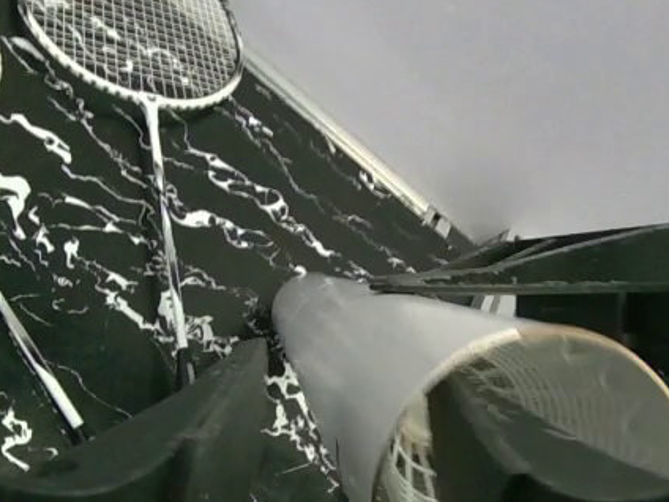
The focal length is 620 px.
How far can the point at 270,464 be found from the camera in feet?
1.483

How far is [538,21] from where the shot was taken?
1.807 ft

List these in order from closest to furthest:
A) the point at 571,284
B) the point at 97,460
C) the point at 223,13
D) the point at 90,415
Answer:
the point at 97,460 → the point at 571,284 → the point at 90,415 → the point at 223,13

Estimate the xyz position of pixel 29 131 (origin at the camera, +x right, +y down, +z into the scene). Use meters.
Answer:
(-0.229, -0.089, 0.469)

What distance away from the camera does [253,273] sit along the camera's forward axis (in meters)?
0.515

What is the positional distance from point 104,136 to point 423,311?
0.420m

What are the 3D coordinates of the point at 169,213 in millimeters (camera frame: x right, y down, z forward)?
(-125, -28, 473)

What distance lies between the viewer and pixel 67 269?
1.440ft

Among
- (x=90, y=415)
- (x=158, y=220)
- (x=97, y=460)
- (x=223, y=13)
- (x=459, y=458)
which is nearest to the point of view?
(x=97, y=460)

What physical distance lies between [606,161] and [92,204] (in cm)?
48.2

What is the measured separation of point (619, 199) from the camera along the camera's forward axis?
0.637 metres

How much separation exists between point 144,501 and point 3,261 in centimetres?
40.7

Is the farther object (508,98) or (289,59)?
(289,59)

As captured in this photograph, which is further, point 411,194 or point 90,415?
point 411,194

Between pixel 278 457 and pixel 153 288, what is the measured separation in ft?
0.518

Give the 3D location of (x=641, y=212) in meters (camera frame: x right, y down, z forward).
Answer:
(0.322, -0.040, 0.636)

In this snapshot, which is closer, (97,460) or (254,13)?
(97,460)

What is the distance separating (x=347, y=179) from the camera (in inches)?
24.38

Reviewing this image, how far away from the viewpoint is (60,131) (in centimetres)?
48.2

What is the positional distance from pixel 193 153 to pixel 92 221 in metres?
0.112

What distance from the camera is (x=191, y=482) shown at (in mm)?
85

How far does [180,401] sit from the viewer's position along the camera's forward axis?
10.3 centimetres

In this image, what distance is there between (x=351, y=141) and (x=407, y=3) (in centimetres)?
14.4
